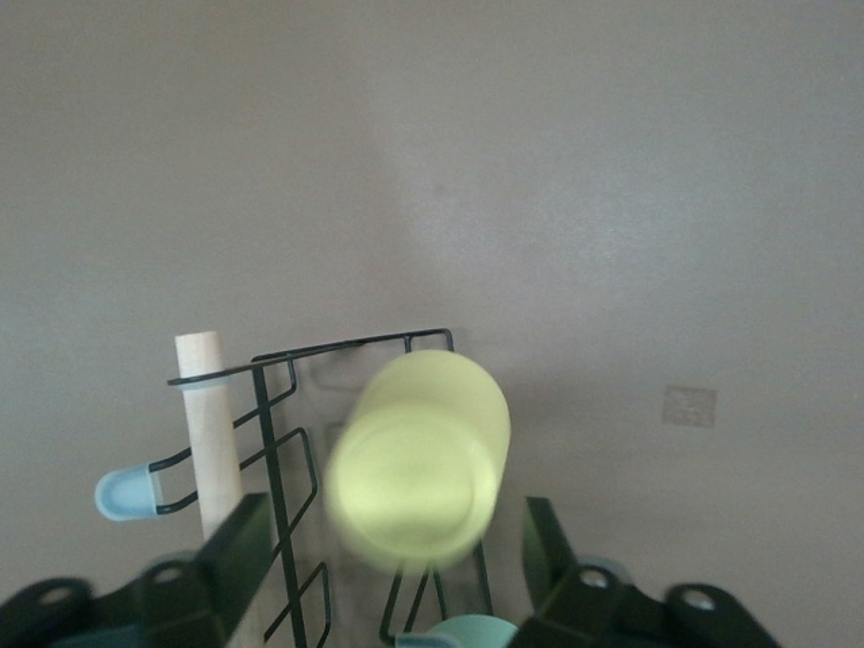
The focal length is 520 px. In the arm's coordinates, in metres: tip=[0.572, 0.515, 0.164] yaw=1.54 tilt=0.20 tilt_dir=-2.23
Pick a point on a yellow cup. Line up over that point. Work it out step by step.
Yellow cup: at (415, 469)
Where the gripper would land: (400, 516)
Offset right in the picture ~ 0.006 m
Offset up in the picture ~ 0.017 m
Picture right, in the arm's axes = (cos(yaw), sin(yaw)) = (cos(1.54), sin(1.54)) = (0.031, 1.000)
Picture up, in the arm's axes = (-sin(yaw), cos(yaw)) = (-1.000, 0.031)
Move = offset right * picture right + offset up * picture up = 0.006 * (0.031, 1.000) + 0.017 * (-1.000, 0.031) = (-0.017, 0.007) m
Target = tip + move = (0.572, 0.515) + (-0.017, 0.007) = (0.555, 0.522) m
Distance to move = sqrt((-0.017)**2 + 0.007**2) = 0.018 m
Lined up already (within 0.02 m)? 0.018 < 0.02, so yes
